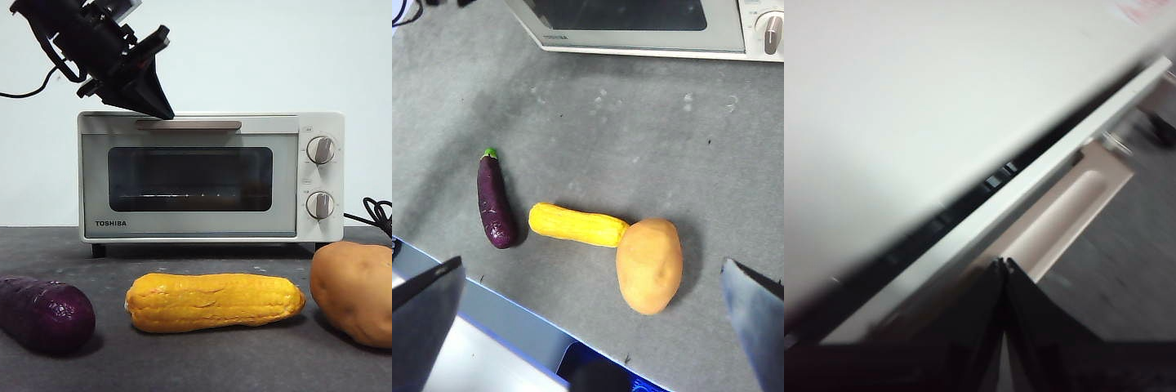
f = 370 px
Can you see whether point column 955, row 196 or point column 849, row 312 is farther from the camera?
point column 955, row 196
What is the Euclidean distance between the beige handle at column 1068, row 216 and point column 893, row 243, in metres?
0.072
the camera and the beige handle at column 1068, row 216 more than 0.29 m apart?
no
